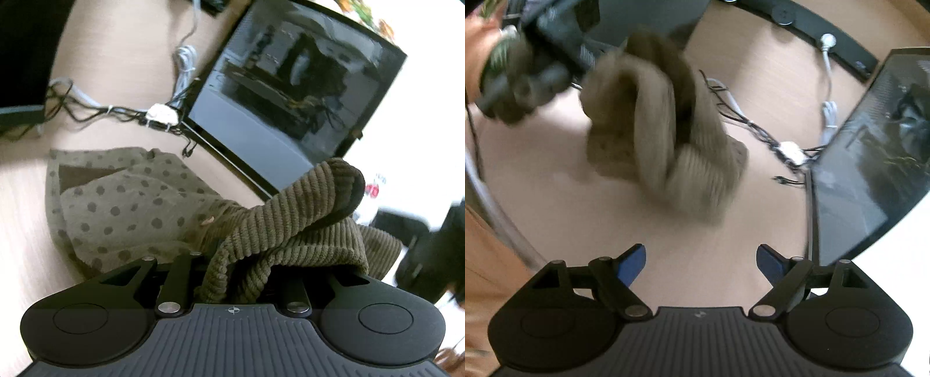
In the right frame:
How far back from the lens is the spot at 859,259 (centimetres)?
17.5 centimetres
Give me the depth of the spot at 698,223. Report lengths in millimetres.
275 millimetres
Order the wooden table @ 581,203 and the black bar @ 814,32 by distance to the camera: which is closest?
the wooden table
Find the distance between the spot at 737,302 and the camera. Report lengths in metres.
0.219 metres
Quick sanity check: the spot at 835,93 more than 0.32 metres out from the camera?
yes
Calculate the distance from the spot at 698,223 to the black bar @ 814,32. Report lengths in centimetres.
52.8 centimetres
